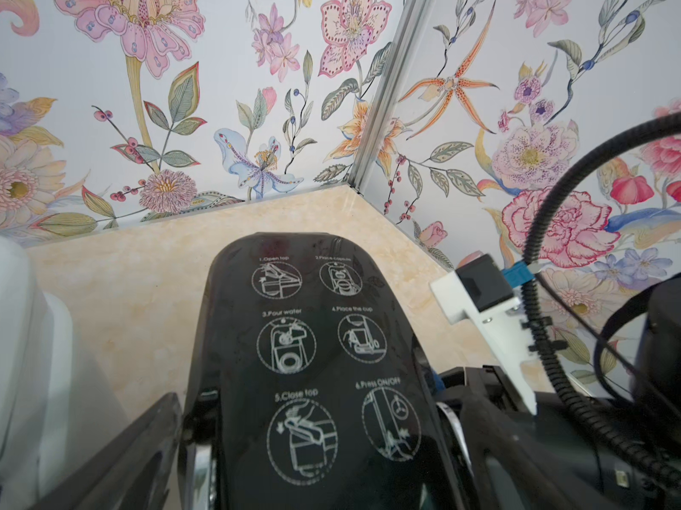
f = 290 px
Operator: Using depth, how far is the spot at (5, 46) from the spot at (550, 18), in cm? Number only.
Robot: 70.4
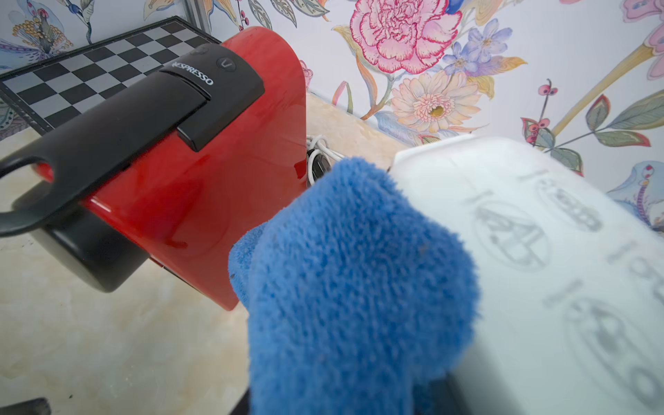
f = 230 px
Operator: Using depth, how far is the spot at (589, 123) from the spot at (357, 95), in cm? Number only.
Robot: 34.4
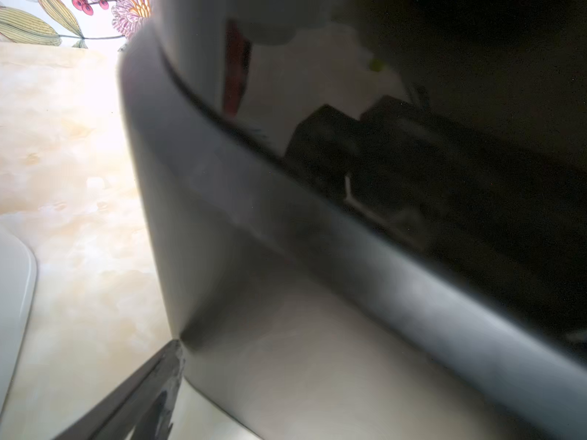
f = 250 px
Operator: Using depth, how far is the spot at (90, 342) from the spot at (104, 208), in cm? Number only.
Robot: 10.2
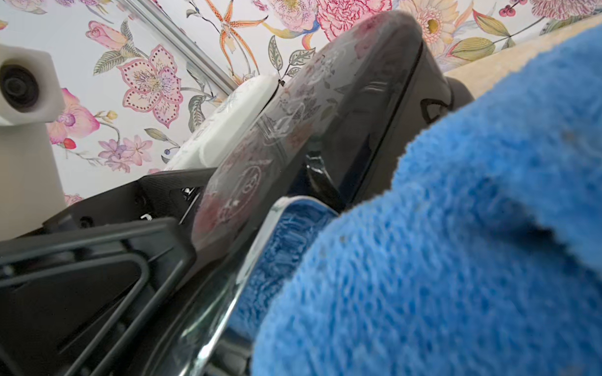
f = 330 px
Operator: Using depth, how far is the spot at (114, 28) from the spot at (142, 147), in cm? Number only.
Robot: 25.2
